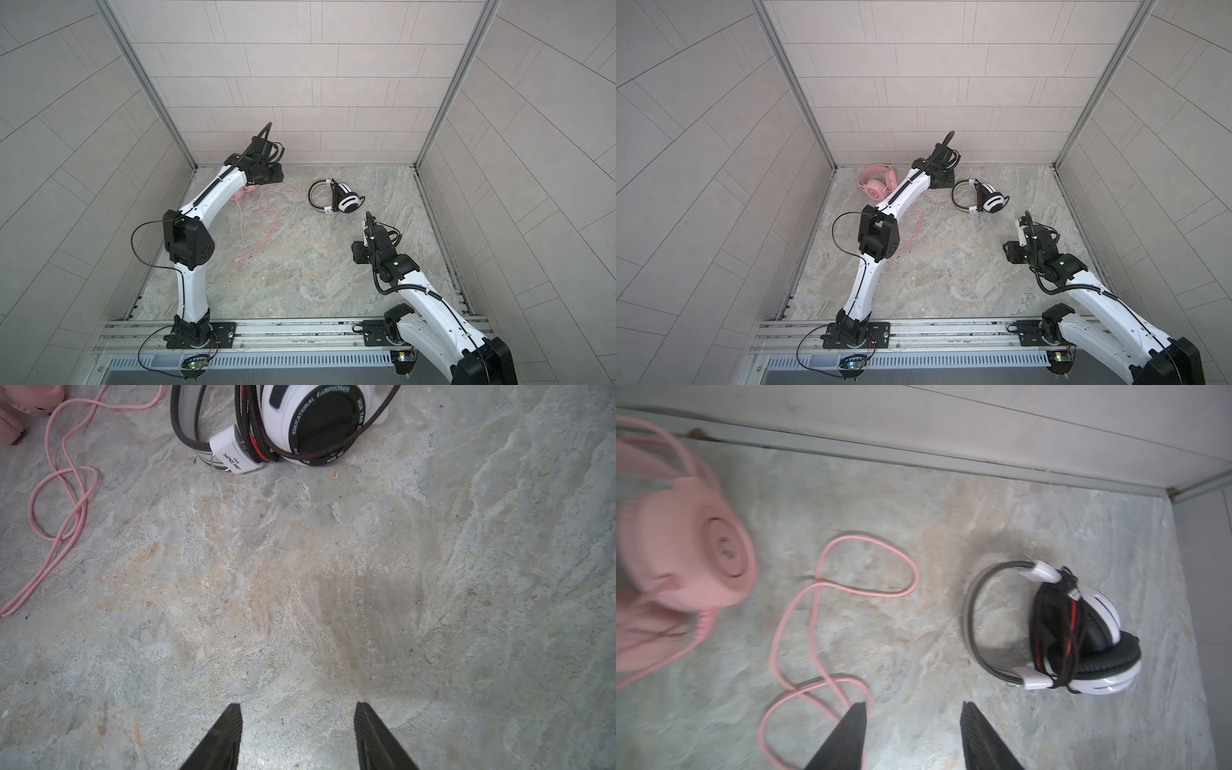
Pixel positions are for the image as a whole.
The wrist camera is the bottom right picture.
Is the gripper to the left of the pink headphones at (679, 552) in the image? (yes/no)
No.
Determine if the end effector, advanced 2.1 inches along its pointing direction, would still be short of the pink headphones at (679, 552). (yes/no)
Yes.
